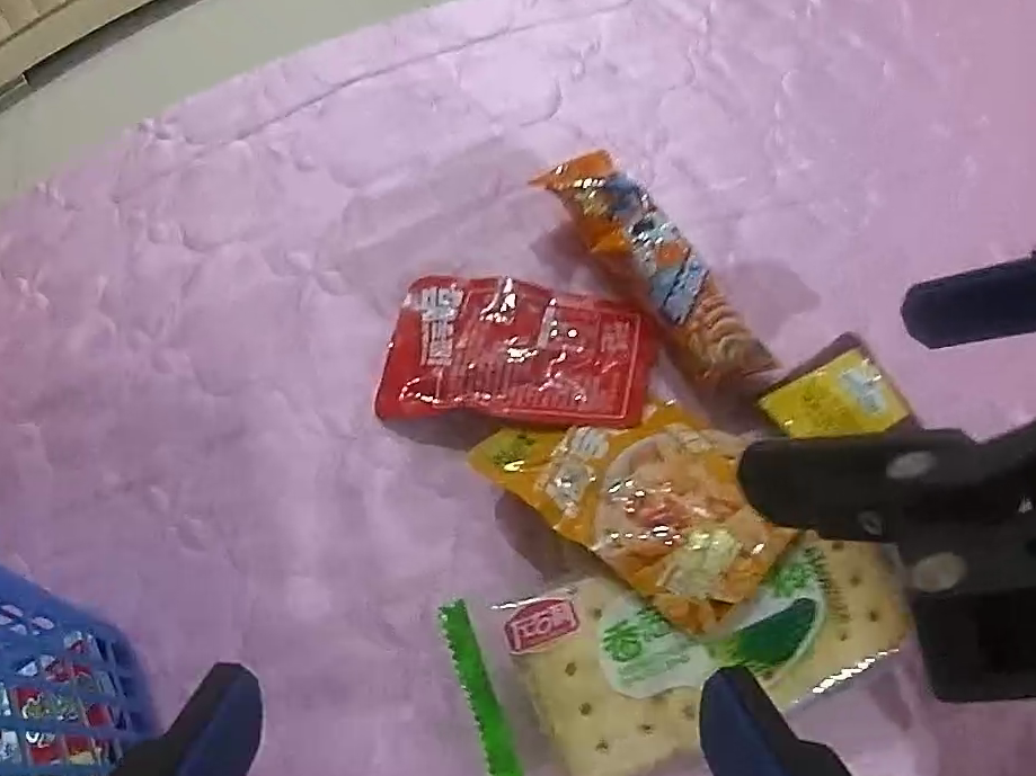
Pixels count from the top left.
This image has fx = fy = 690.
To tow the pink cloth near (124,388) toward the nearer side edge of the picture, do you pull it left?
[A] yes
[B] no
A
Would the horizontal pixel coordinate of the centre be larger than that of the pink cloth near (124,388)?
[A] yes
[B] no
A
